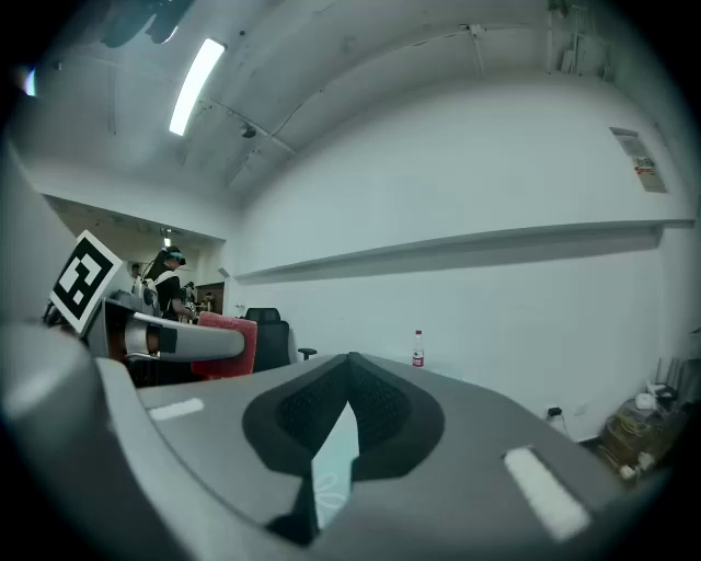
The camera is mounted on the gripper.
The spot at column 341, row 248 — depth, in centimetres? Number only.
127.3
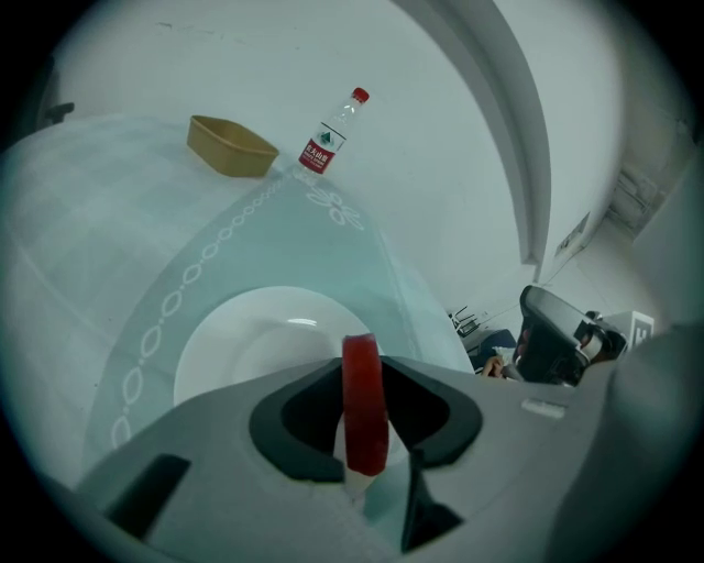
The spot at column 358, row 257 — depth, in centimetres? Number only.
27.5
